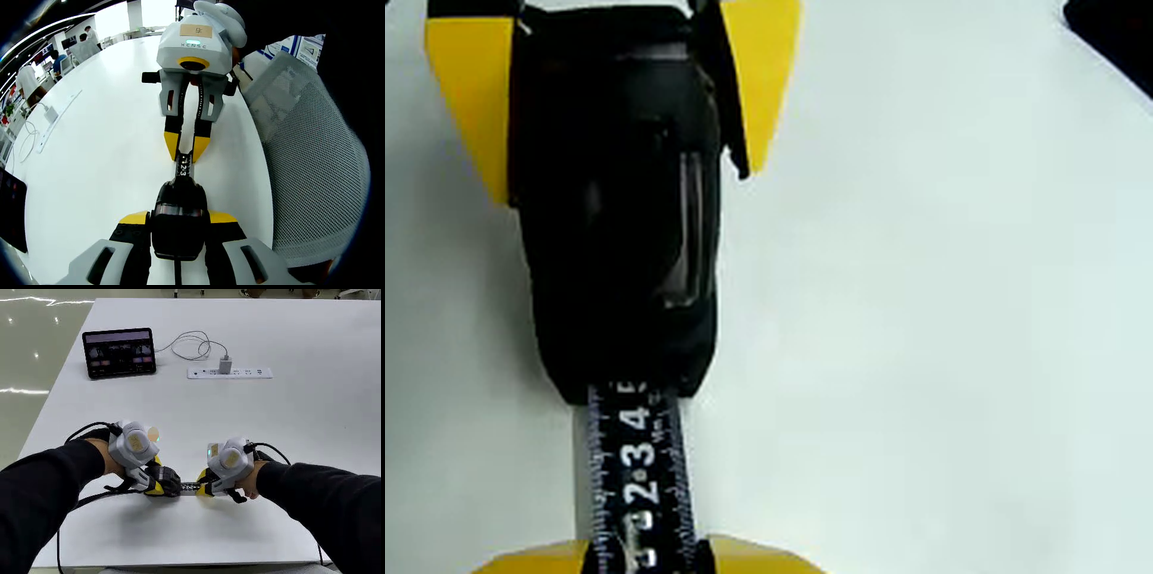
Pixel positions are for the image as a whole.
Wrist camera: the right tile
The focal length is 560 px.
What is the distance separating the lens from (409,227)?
17.1 centimetres

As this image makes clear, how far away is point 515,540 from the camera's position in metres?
0.12

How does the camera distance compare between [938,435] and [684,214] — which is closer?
[684,214]

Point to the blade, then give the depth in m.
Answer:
[637, 482], 0.124 m

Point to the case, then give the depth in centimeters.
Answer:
(616, 199), 10.5 centimeters

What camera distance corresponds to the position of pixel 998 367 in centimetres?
17.6

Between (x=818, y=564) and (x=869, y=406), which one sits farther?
(x=869, y=406)

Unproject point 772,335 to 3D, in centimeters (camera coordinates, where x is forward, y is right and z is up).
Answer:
(16.9, 0.1, -1.5)

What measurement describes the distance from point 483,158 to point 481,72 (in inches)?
0.83

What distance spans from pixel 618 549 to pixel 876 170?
175 millimetres

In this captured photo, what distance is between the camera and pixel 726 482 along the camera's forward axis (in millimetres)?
138

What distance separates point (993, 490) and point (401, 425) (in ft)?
0.56

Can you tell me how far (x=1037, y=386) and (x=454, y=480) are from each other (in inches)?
7.11

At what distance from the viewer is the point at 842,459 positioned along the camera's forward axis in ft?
0.48

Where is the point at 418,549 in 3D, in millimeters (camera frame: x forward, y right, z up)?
(108, -83, -68)

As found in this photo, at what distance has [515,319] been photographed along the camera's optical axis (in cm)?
15.6

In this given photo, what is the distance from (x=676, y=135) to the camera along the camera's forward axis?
0.344 ft

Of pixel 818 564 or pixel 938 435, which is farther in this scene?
pixel 938 435

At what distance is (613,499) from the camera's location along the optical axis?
12.1cm
